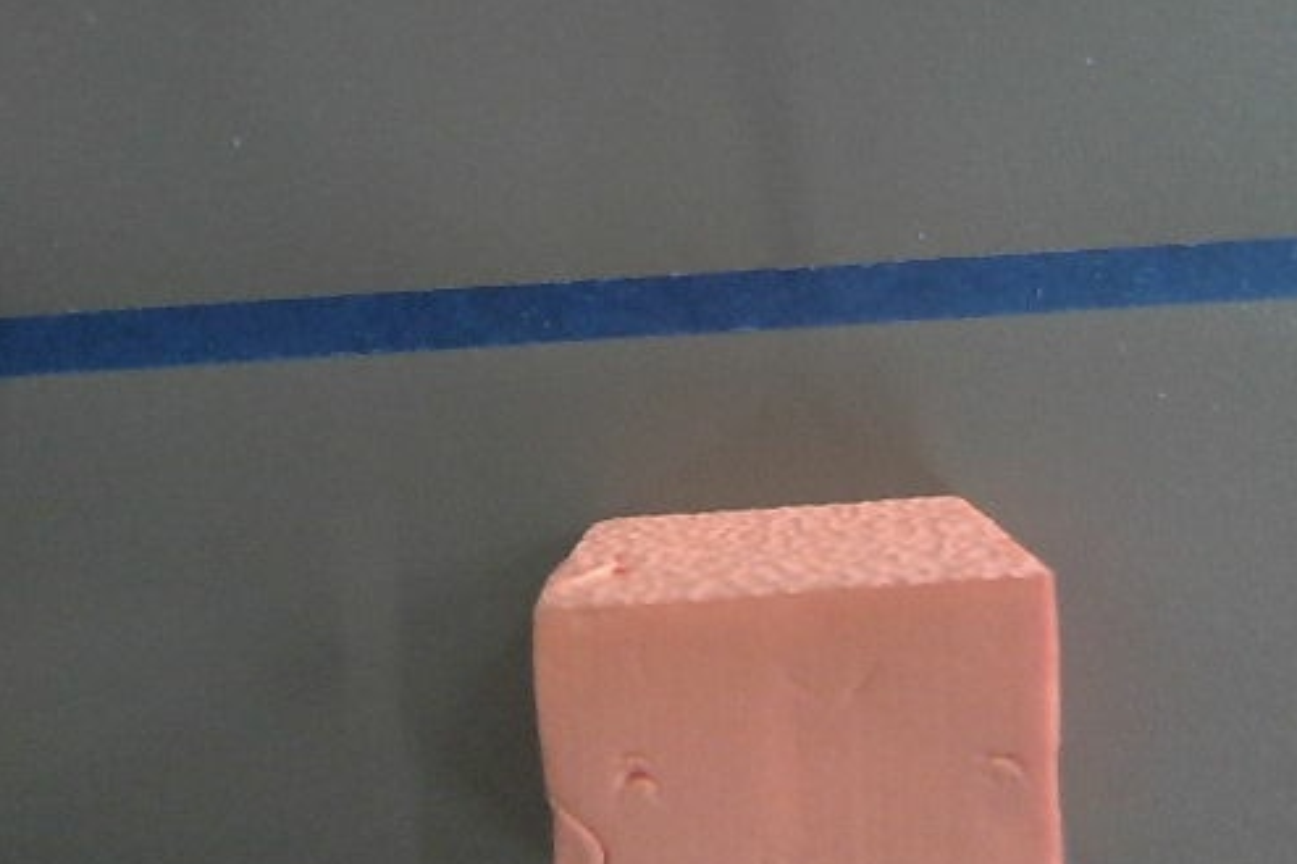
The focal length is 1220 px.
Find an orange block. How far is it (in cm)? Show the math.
Location: (802, 702)
Endpoints: (537, 711), (1059, 695)
Apparent size = √((1059 - 537)² + (711 - 695)²) = 522 px
True size ≈ 5.8 cm
Distance from the camera = focal length · true size / apparent size = 1220 · 5.8 / 522 = 13.6 cm
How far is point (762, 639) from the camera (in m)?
0.135
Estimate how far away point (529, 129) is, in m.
0.197
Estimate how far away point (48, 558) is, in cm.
19.4
